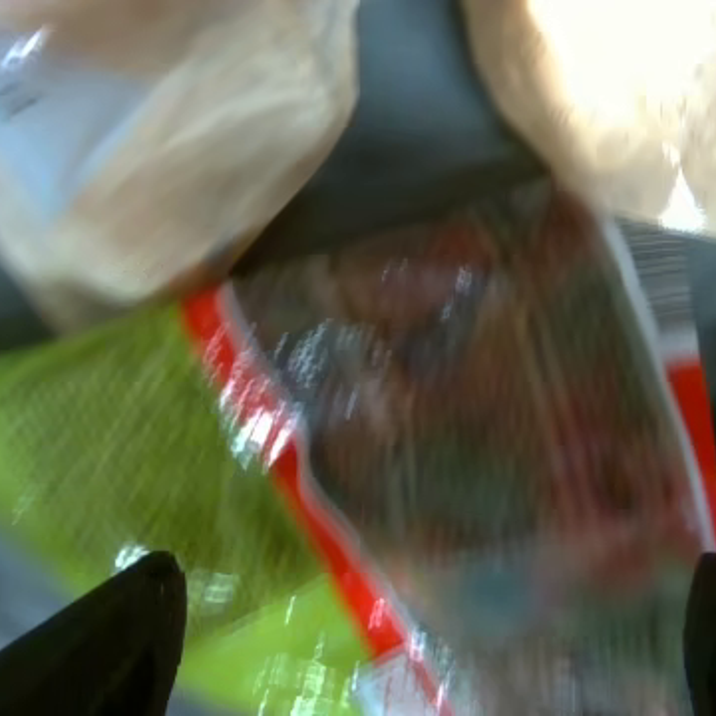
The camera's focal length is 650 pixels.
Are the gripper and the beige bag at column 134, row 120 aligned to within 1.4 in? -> nope
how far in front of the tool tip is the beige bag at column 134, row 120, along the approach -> 5.2 cm.
